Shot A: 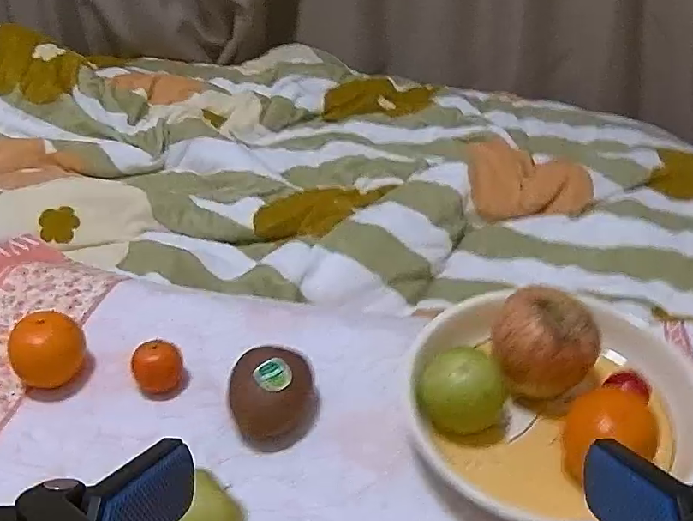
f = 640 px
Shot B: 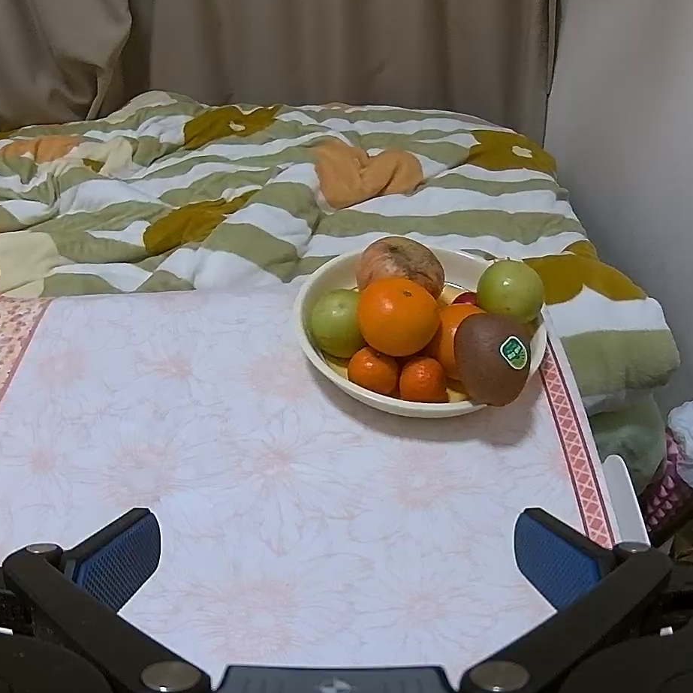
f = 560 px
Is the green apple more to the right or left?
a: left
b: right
b: right
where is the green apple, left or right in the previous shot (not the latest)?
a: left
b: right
b: right
